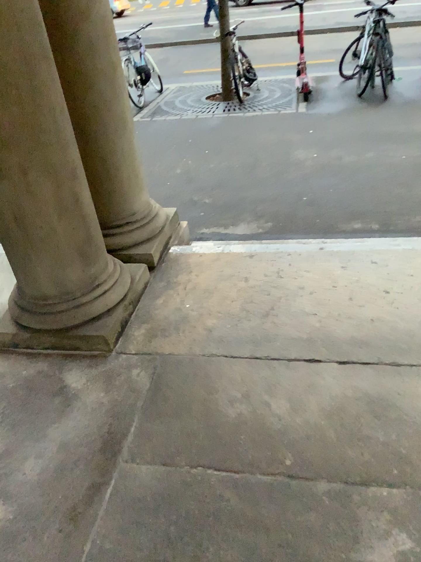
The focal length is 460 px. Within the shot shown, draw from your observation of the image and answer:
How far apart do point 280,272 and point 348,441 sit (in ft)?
3.47

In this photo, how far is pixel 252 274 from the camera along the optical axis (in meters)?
2.41

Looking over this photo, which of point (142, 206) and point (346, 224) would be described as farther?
point (346, 224)

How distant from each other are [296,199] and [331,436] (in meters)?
2.37

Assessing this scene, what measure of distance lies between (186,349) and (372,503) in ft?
3.04

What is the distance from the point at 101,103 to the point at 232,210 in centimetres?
153

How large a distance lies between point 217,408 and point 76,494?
1.77 feet

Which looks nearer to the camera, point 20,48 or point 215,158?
point 20,48

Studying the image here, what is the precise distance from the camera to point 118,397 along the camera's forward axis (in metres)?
1.79

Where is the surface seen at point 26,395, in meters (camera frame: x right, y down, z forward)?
(-0.73, 0.48, 1.85)

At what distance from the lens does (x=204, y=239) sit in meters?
3.19

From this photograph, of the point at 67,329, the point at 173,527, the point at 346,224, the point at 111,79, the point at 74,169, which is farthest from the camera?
the point at 346,224

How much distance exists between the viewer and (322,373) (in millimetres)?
1765

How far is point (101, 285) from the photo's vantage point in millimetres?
2062

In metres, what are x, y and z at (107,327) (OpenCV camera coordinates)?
(-0.45, 0.23, 2.03)

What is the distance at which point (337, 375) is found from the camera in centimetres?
174

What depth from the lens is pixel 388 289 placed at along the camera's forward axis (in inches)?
84.6

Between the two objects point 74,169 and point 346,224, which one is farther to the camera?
point 346,224

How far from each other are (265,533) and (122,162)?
71.3 inches

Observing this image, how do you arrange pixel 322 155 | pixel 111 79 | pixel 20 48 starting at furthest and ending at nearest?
pixel 322 155, pixel 111 79, pixel 20 48

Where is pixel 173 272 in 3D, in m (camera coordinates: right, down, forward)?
(-0.20, -0.01, 2.53)

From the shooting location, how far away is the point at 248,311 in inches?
84.3

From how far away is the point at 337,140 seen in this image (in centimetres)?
472
